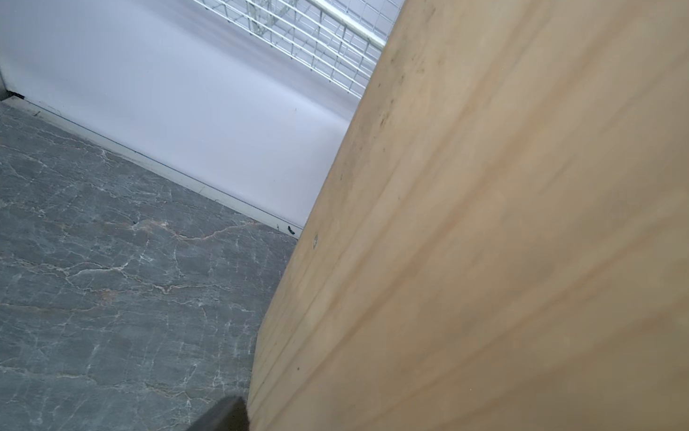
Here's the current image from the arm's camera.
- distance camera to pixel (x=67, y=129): 443 millimeters
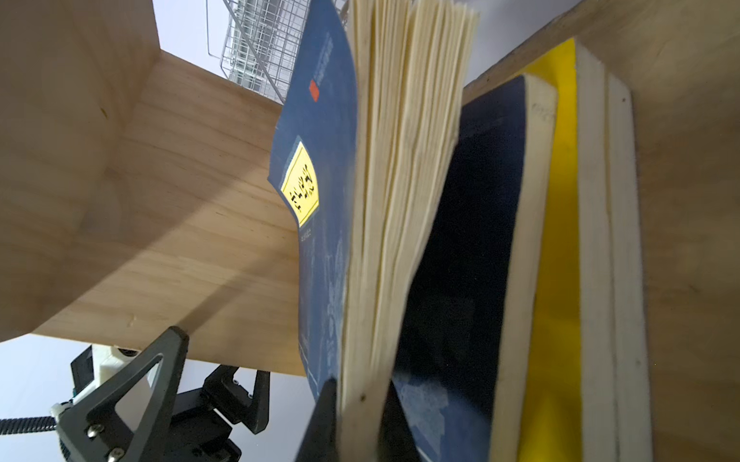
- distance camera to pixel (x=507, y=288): 97 millimeters
